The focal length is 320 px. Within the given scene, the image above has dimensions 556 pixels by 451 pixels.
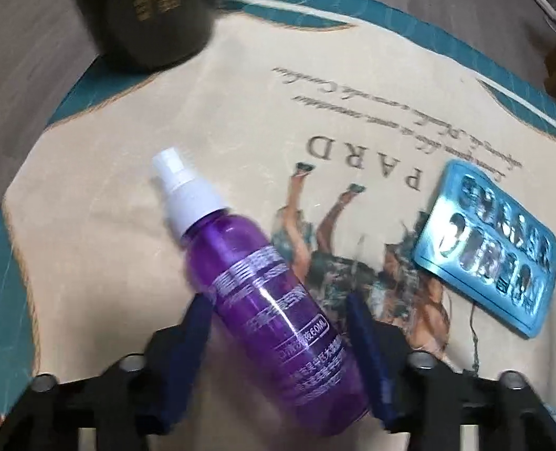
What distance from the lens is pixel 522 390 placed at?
0.188 ft

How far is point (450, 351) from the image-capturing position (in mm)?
130

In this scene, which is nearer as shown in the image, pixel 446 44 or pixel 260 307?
pixel 260 307

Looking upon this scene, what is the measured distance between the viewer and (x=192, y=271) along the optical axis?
0.12 m

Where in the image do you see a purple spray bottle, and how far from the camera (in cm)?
(263, 293), 10.2 cm

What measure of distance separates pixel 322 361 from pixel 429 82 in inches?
6.96

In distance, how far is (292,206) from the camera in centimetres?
14.5

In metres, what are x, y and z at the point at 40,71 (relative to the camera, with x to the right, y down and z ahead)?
(-0.452, -0.291, 0.439)

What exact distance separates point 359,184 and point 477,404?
0.368 ft

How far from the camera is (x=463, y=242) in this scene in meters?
0.14

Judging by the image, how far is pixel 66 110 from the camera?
15.0cm

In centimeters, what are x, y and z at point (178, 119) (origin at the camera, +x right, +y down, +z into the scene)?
(-5.0, -5.4, 15.3)

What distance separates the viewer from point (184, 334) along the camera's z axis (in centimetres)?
8.6

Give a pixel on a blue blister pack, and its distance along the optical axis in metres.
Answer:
(487,250), 0.140 metres

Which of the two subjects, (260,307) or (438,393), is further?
(260,307)

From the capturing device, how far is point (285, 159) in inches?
5.97

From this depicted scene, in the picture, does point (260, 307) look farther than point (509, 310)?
No

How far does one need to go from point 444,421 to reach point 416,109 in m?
0.17

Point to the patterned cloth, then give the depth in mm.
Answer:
(94,199), 136 mm

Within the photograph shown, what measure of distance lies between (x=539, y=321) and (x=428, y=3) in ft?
2.56
